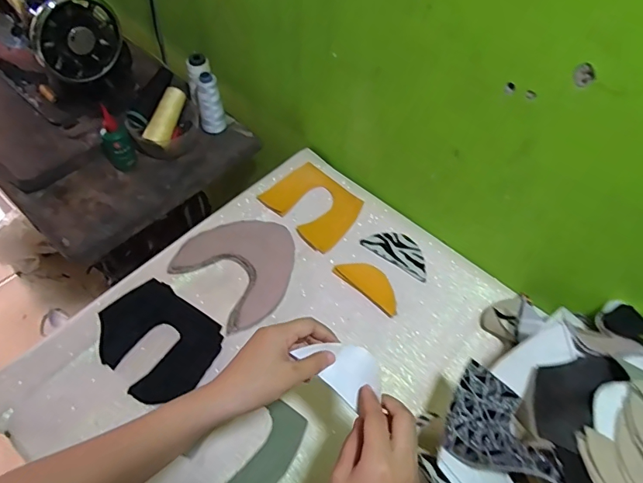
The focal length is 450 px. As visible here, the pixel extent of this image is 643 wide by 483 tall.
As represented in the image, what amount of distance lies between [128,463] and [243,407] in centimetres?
9.3

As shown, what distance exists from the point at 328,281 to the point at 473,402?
0.28m

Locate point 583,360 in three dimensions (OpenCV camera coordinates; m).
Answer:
(0.257, 0.117, 0.445)

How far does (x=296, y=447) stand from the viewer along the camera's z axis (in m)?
0.55

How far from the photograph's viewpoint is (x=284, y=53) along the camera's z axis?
2.381 ft

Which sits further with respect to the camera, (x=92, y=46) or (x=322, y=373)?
(x=92, y=46)

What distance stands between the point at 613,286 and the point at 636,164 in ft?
0.60

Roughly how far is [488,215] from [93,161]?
25.58 inches

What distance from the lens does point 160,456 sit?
14.12 inches

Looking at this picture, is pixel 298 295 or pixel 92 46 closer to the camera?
pixel 298 295

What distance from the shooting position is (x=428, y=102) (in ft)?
1.97

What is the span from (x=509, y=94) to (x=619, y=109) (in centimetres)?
11.1

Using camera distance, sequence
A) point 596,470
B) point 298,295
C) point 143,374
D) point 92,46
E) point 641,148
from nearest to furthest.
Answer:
point 596,470
point 641,148
point 143,374
point 298,295
point 92,46

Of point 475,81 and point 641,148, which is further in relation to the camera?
point 475,81

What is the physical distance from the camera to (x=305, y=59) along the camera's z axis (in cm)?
70.7

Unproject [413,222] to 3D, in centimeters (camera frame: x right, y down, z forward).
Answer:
(15.0, -3.1, 74.7)

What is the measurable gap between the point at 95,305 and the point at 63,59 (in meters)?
0.40

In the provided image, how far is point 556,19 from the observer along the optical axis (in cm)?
43.6

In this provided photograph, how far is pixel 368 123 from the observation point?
2.324 ft

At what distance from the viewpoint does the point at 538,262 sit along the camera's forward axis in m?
0.63

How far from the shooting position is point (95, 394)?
22.93 inches

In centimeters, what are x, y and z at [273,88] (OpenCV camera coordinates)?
(-8.8, -27.8, 82.8)

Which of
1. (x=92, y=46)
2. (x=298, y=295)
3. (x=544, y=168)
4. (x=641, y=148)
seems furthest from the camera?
(x=92, y=46)
